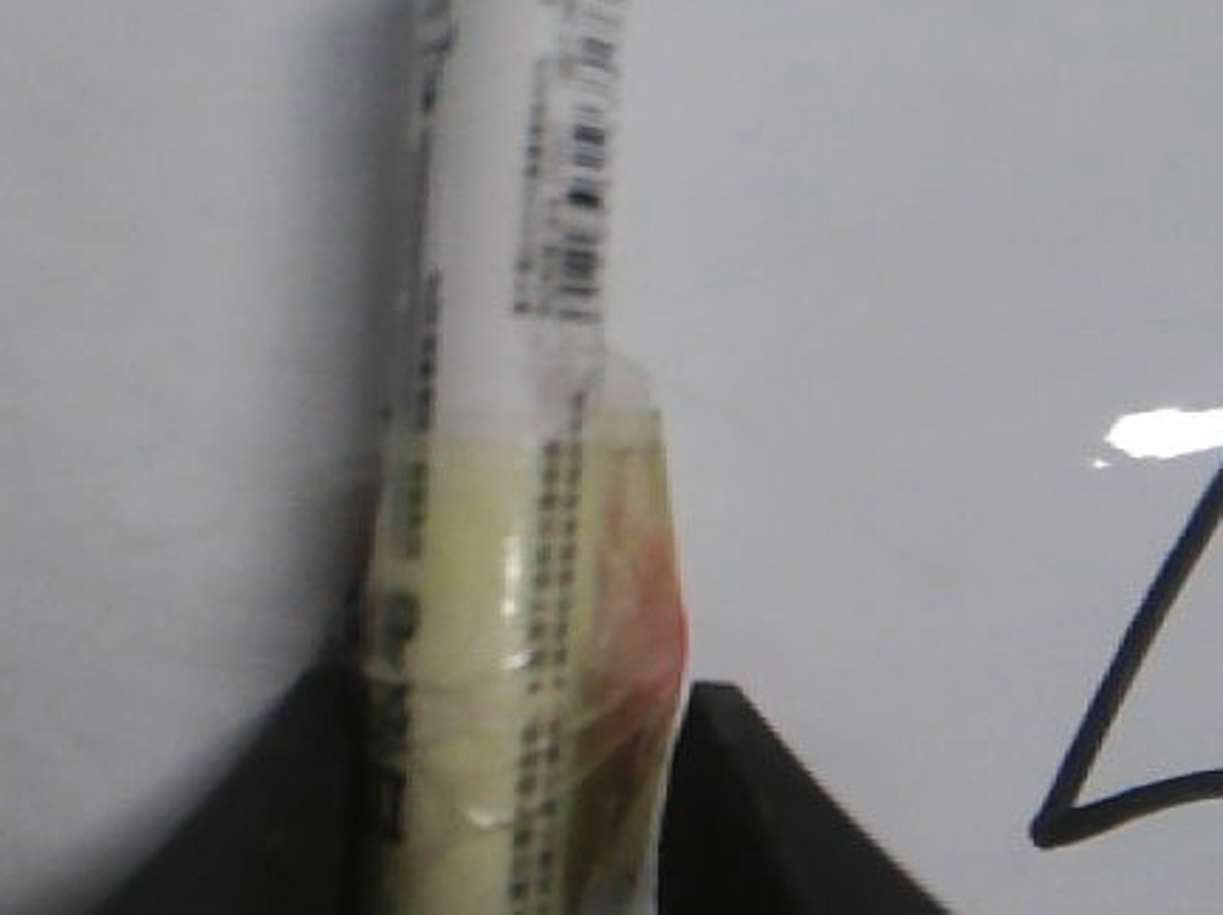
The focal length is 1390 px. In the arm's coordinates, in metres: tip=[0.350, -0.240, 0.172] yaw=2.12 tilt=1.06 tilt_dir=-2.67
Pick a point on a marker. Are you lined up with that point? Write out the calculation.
Marker: at (504, 730)
Going straight down, the gripper lands at: (510, 786)
Error right in the image ≈ -0.005 m
Error up in the image ≈ -0.005 m (measured parallel to the ground, though from here the point appears above the landing spot)
Image right, in the arm's axes = (cos(yaw), sin(yaw)) = (cos(2.12), sin(2.12)) = (-0.522, 0.853)
Image up, in the arm's axes = (-sin(yaw), cos(yaw)) = (-0.853, -0.522)
Move = error right × image right + error up × image up = -0.005 × (-0.522, 0.853) + (-0.005) × (-0.853, -0.522) = (0.007, -0.002) m
Target = tip + move = (0.350, -0.240) + (0.007, -0.002) = (0.357, -0.242) m
Distance to move = √(0.007² + (-0.002)²) = 0.007 m
Lined up (within 0.02 m)? 0.007 < 0.02, so yes
